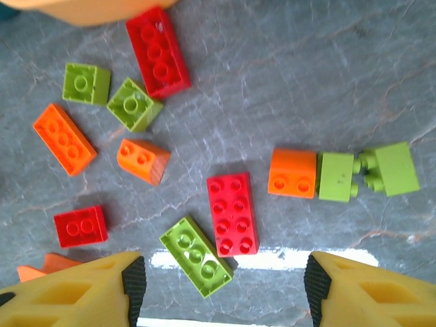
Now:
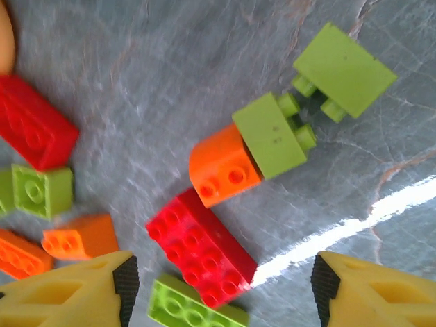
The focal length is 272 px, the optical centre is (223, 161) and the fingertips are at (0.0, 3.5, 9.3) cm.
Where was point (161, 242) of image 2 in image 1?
[214, 196]
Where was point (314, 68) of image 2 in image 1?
[384, 159]
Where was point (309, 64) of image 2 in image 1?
[383, 156]
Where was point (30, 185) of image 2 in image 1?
[130, 99]
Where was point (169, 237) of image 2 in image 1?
[220, 195]
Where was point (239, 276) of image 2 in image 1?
[252, 245]
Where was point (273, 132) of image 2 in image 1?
[341, 176]
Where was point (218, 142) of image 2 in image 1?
[296, 159]
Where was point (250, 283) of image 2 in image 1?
[256, 253]
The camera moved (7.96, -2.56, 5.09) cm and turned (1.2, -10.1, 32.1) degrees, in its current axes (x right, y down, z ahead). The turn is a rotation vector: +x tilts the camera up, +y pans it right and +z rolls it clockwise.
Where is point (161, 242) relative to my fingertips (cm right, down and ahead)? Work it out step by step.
In image 1: (214, 196)
Lens distortion: small
Without the rotation = (214, 196) rotated by (-1.2, 10.1, -32.1) degrees = (282, 188)
Parallax in x = 282 - 161 = 121 px
Pixels from centre = 282 - 223 = 59 px
Depth = (focal length · move right - pixels from centre · move ahead) / parallax = (272 · 7.96 - 59 · 5.09) / 121 = (2165.12 - 300.31) / 121 = 1864.81 / 121 = 15.4 cm
Right of the camera = (x - centre x) · depth / focal length = (161 - 223) · 15.4 / 272 = -3.5 cm
Down from the camera = (y - centre y) · depth / focal length = (242 - 161) · 15.4 / 272 = 4.6 cm
From the fingertips = (right, down, depth) - fingertips = (-3.5, 4.6, 15.4) - (0.0, 3.5, 9.3) = (-3.5, 1.1, 6.1) cm
Between the fingers? no
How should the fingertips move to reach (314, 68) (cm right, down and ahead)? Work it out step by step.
In image 1: (384, 159)
Lens distortion: small
Without the rotation = (384, 159) rotated by (-1.2, 10.1, -32.1) degrees = (425, 55)
Parallax in x = 425 - 314 = 111 px
Pixels from centre = 425 - 223 = 202 px
Depth = (focal length · move right - pixels from centre · move ahead) / parallax = (272 · 7.96 - 202 · 5.09) / 111 = (2165.12 - 1028.18) / 111 = 1136.94 / 111 = 10.2 cm
Right of the camera = (x - centre x) · depth / focal length = (314 - 223) · 10.2 / 272 = 3.4 cm
Down from the camera = (y - centre y) · depth / focal length = (68 - 161) · 10.2 / 272 = -3.5 cm
From the fingertips = (right, down, depth) - fingertips = (3.4, -3.5, 10.2) - (0.0, 3.5, 9.3) = (3.4, -7.0, 0.9) cm
Between the fingers? no
